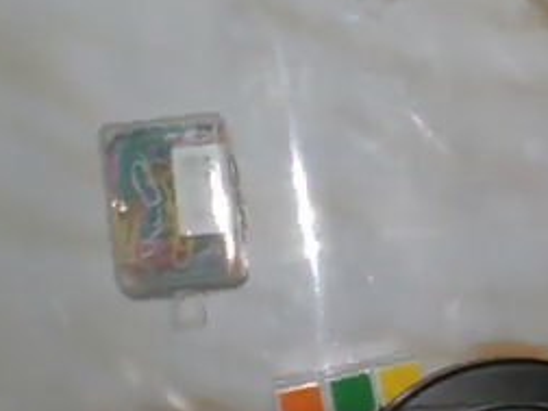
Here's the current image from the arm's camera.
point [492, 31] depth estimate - 16.2 in
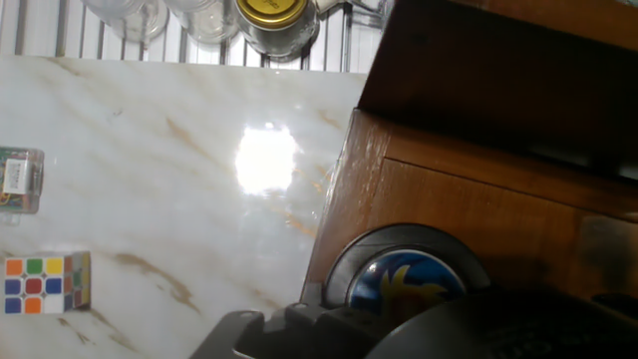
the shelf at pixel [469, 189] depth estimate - 9.2 in
